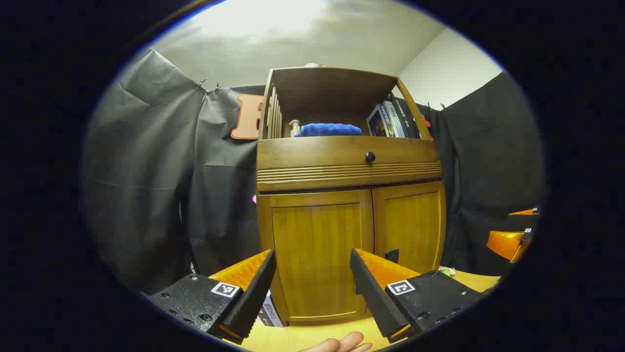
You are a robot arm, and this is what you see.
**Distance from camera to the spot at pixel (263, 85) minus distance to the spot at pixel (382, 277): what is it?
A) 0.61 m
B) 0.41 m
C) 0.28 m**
A

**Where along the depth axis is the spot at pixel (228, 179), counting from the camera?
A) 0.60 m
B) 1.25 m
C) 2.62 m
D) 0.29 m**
A

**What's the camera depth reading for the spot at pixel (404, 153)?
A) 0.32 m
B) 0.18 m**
A

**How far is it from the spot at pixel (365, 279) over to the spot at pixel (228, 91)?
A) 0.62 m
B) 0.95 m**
B

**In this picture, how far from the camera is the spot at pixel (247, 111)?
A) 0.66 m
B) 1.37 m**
A

